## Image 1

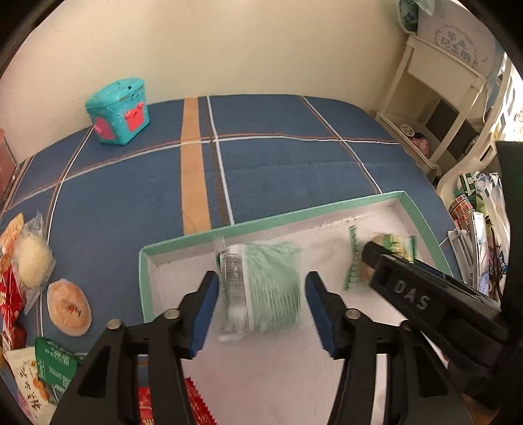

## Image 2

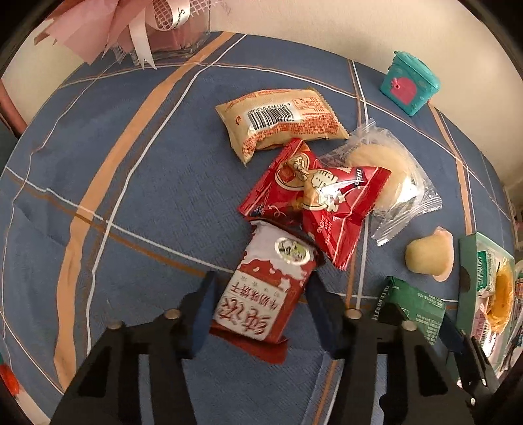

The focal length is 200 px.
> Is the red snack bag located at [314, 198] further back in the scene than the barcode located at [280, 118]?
No
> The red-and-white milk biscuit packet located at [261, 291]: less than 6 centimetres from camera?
No
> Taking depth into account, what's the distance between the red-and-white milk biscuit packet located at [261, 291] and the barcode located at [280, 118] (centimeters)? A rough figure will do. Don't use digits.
Eleven centimetres
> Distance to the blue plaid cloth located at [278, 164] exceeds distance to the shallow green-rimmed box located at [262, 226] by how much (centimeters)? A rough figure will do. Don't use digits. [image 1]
Seven centimetres
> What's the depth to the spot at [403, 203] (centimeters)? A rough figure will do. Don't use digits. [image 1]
Twenty centimetres
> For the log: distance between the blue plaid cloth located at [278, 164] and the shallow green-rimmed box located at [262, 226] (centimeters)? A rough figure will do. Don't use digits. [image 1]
Ten centimetres
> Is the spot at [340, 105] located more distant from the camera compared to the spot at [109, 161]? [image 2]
Yes
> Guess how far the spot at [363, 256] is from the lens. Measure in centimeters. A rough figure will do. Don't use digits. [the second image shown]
Fourteen centimetres
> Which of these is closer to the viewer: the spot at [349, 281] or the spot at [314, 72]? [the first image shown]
The spot at [349, 281]
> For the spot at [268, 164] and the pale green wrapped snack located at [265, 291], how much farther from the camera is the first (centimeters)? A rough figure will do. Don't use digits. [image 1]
Ten centimetres
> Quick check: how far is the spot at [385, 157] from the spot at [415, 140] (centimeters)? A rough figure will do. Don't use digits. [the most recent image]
Fifteen centimetres
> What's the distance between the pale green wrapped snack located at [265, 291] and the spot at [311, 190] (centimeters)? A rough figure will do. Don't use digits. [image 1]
Thirteen centimetres
